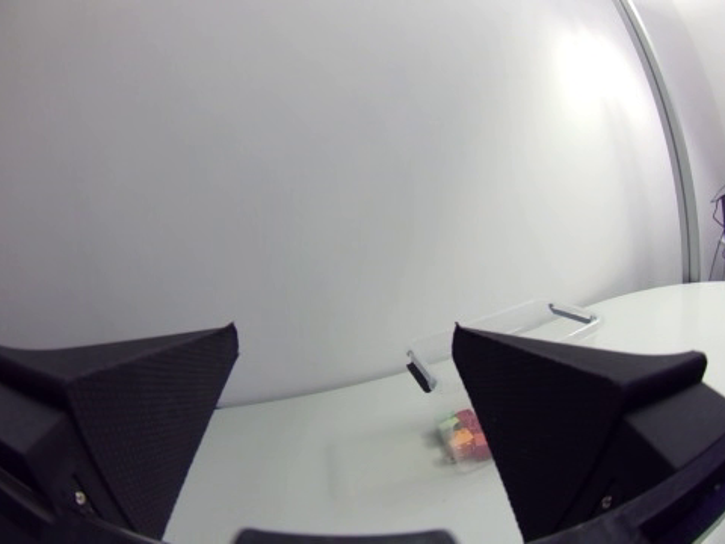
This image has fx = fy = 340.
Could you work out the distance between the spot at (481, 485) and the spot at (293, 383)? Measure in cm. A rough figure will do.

55 centimeters

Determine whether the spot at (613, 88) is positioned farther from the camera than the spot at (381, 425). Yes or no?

yes

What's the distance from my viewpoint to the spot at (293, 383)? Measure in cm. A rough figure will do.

82 centimeters

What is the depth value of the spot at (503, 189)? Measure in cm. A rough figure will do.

84 centimeters

